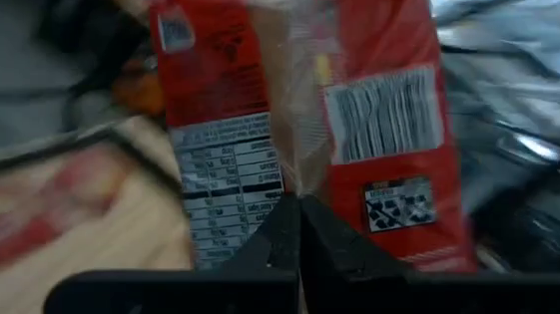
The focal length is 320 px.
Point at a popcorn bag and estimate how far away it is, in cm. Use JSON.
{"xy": [299, 53], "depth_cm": 12.5}
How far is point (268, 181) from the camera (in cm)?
12.3
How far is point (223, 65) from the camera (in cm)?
12.7
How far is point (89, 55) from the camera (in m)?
2.793
